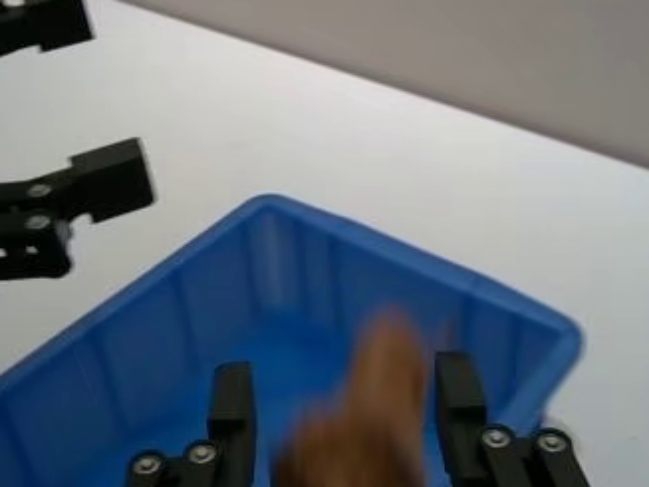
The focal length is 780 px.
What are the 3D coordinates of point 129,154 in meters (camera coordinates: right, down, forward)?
(-0.049, -0.023, 0.195)

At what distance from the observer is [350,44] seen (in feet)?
2.112

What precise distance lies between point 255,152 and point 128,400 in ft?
0.814

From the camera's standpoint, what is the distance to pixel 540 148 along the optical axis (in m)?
0.546

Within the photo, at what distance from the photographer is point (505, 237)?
47.4cm

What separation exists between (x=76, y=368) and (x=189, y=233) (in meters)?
0.178

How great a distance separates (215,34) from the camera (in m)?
0.719

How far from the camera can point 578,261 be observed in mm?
453

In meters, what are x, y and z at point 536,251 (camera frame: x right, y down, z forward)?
(0.125, 0.004, 0.462)

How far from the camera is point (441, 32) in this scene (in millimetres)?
579

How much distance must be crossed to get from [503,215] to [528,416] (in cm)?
22.4

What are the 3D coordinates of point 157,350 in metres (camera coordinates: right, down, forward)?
(-0.077, 0.049, 0.363)

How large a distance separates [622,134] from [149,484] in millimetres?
464

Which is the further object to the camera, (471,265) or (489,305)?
(471,265)

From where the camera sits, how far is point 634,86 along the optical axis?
0.502m

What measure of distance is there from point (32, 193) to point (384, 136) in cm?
40.4

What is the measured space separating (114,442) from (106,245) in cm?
16.3

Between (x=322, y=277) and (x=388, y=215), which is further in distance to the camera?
(x=388, y=215)

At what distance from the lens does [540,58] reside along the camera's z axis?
0.536m

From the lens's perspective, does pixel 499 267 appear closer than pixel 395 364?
No

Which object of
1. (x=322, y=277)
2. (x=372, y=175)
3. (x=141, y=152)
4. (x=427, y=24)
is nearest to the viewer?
(x=141, y=152)

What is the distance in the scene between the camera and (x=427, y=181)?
0.522m

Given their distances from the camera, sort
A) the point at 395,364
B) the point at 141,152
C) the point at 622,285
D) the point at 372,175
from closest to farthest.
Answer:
1. the point at 395,364
2. the point at 141,152
3. the point at 622,285
4. the point at 372,175
